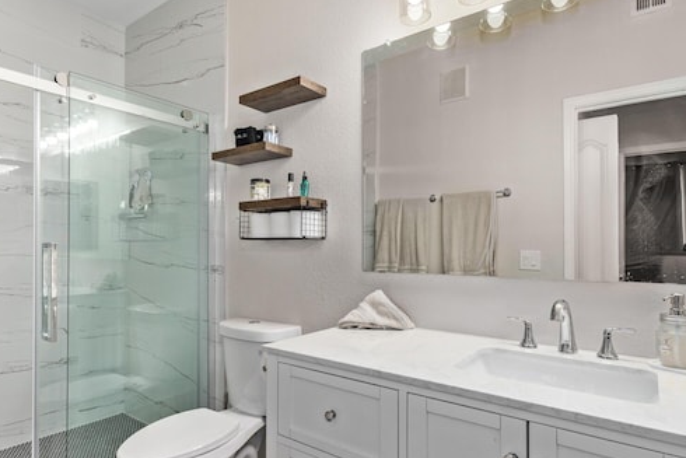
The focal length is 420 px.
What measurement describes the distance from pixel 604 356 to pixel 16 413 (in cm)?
289

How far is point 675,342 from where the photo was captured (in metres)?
1.07

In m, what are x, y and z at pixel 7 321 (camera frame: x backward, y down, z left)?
(-2.32, 0.51, 1.86)

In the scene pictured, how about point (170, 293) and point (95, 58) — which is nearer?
point (170, 293)

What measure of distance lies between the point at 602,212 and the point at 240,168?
1645 millimetres

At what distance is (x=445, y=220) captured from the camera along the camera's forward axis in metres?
1.56

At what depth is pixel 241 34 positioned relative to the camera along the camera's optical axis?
7.49ft

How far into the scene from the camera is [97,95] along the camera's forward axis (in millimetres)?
1909

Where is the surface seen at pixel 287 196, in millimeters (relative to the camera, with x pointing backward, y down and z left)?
(-1929, -144, 252)

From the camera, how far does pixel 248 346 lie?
1.84m

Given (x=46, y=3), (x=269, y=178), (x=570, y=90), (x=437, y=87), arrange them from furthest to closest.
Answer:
(x=46, y=3), (x=269, y=178), (x=437, y=87), (x=570, y=90)

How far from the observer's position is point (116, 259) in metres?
1.98

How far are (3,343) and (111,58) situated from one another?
1.93 m

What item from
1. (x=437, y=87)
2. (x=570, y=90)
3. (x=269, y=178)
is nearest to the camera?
(x=570, y=90)

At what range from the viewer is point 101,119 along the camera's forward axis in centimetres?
191

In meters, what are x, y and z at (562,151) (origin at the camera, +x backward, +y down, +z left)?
(-1.32, -0.24, -0.67)

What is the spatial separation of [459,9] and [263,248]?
1.33m

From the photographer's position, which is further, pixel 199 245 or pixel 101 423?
pixel 199 245

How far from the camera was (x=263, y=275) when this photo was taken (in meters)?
2.11

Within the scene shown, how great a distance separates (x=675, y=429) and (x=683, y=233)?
621mm

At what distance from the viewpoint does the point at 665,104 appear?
3.87 ft

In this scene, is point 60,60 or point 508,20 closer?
point 508,20

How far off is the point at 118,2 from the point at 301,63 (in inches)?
60.5
